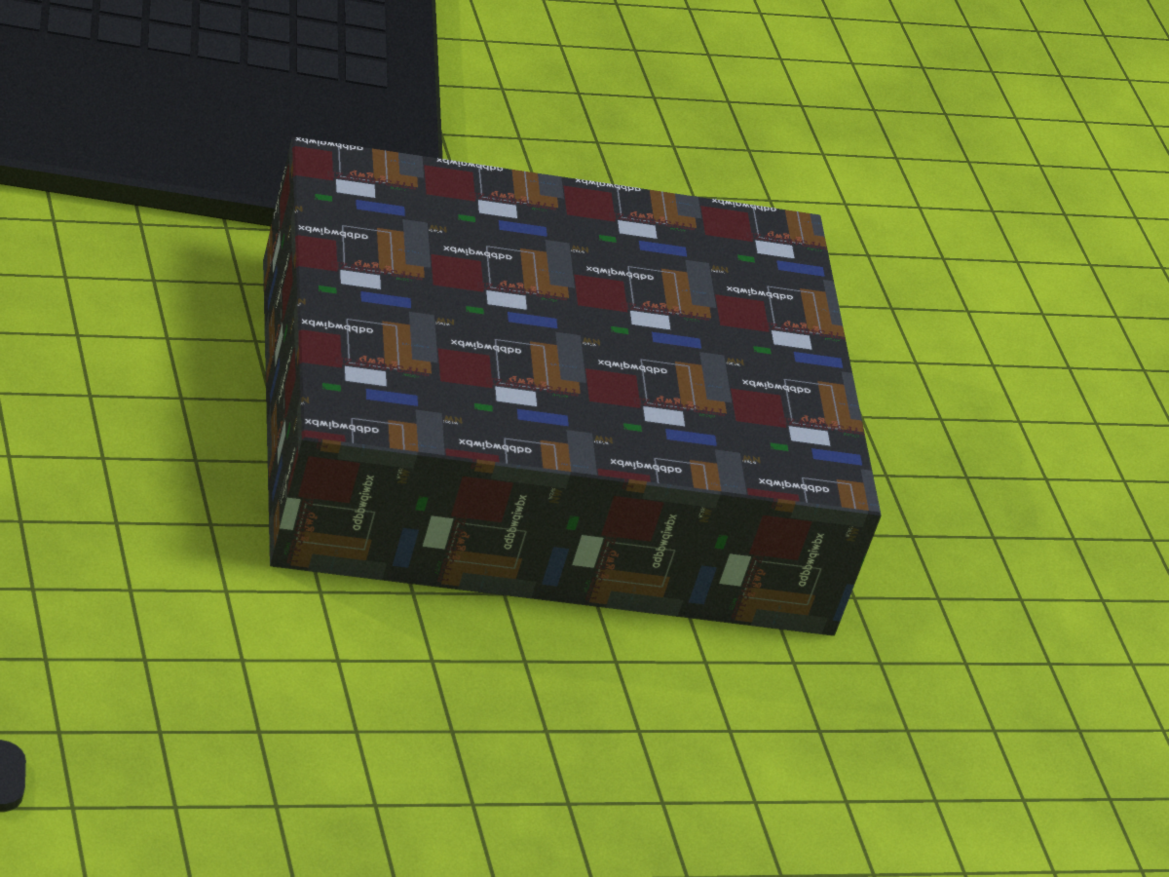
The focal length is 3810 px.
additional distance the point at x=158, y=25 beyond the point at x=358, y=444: 0.23 meters
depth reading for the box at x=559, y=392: 1.27 meters
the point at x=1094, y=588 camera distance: 1.35 meters
